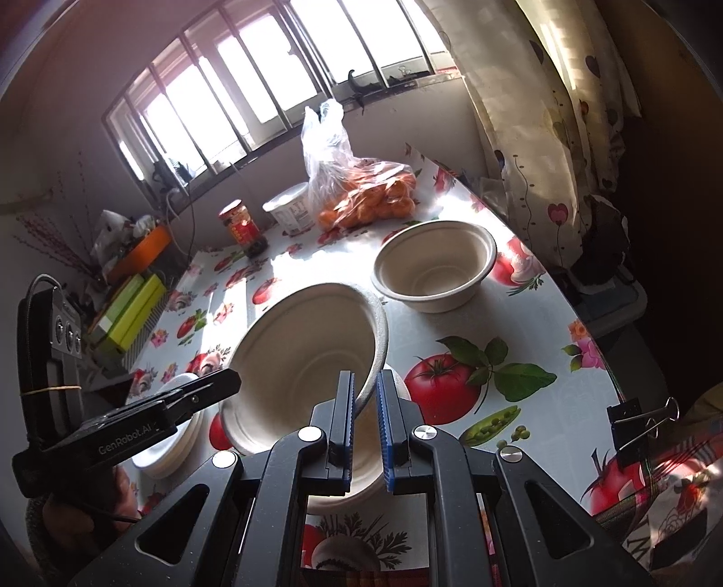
Hey, which is nearer the camera, the spot at column 573, row 443 or the spot at column 309, row 531? Use a full sentence.
=> Of the spot at column 573, row 443 and the spot at column 309, row 531, the one in front from the camera's view is the spot at column 573, row 443.
Which is farther out, the spot at column 225, row 405 or the spot at column 308, row 123? Use a full sentence.
=> For the spot at column 225, row 405 versus the spot at column 308, row 123, the deeper object is the spot at column 308, row 123.
Tell me the distance from the viewpoint to the spot at column 205, row 122. Use a full sentence.
=> Relative to the camera, the spot at column 205, row 122 sits at a depth of 60.7 cm.
